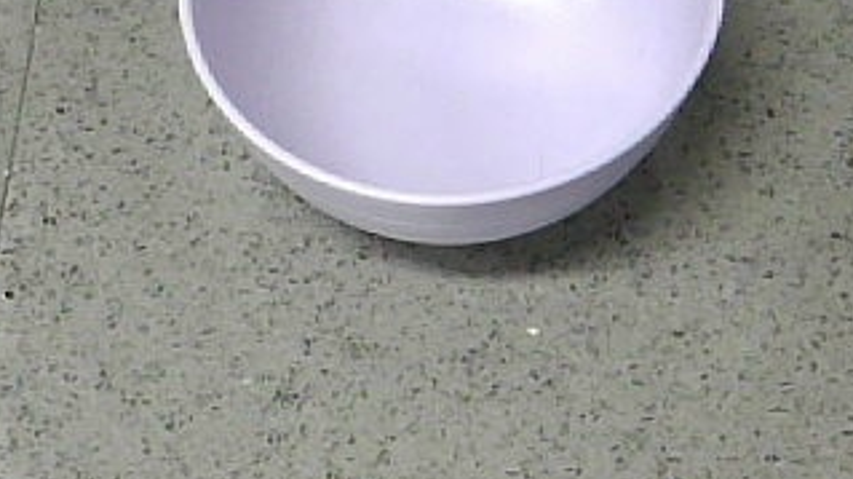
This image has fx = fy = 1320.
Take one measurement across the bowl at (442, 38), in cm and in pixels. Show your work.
Real span ~ 12.6 cm
Endpoints: (185, 38), (715, 38)
Span in the image = 715 - 185 = 530 px
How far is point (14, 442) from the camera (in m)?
0.34
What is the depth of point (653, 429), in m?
0.34
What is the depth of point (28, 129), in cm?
38.2
